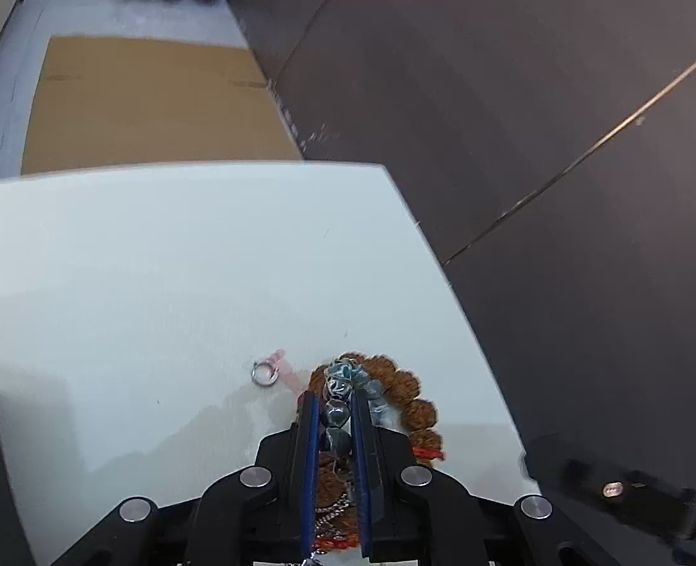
Input: Let me know whether the spot at column 385, row 124 is farther from the camera than 300 millimetres. True or false?
Output: True
Input: What's the distance to the spot at column 326, row 305 from the camera position? Measure in millimeters. Just the number.
Output: 221
Input: Determine whether the spot at column 239, row 185 or the spot at column 96, row 187 is closer to the camera.
Output: spot at column 96, row 187
Input: Is the spot at column 72, row 25 more in the foreground than the spot at column 313, row 296? True or false?
Output: False
Input: Compute the depth of the spot at column 603, row 379 in camera coordinates. Measure in millimeters. Just the number.
Output: 493
Input: What's the length of the vector from the spot at column 239, row 185 to the spot at column 72, row 25? Measure in millimeters. Just the number.
Output: 1232
